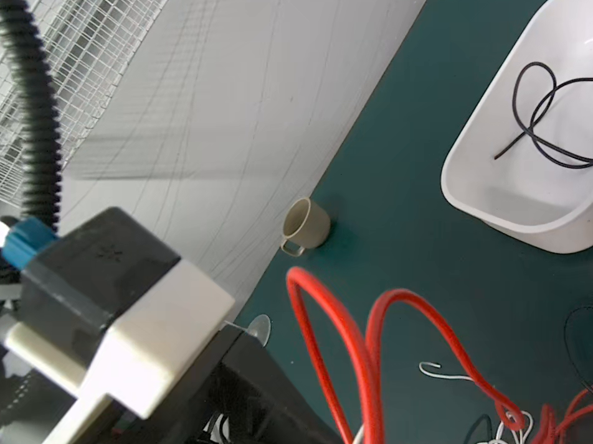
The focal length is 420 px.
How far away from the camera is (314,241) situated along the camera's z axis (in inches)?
24.86

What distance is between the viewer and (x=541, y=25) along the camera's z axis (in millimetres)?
398

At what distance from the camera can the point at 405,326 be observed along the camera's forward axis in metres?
0.439

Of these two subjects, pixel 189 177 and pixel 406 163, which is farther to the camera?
pixel 189 177

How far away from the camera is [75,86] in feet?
2.015

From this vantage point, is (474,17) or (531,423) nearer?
(531,423)

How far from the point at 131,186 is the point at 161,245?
0.588 m

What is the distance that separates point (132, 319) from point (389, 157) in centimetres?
54.2

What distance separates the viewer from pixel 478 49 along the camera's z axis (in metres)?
0.562

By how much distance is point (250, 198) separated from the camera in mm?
752

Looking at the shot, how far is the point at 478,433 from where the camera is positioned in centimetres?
32.0

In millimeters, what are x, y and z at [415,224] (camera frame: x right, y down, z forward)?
(150, 3, 499)

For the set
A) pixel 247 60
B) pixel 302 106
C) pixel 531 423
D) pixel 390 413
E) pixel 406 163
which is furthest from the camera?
pixel 302 106

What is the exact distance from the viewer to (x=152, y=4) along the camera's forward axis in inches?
24.42

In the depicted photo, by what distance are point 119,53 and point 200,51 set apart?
0.108 m

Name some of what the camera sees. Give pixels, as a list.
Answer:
- white tray (529, 225)

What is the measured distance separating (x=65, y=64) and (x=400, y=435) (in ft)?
1.919

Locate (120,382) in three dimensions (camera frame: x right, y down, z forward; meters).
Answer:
(-0.045, 0.040, 0.120)
